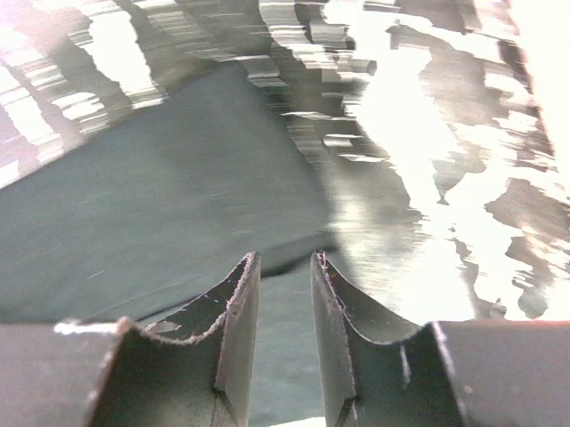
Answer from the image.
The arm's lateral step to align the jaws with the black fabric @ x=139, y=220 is 3.5 inches to the left.
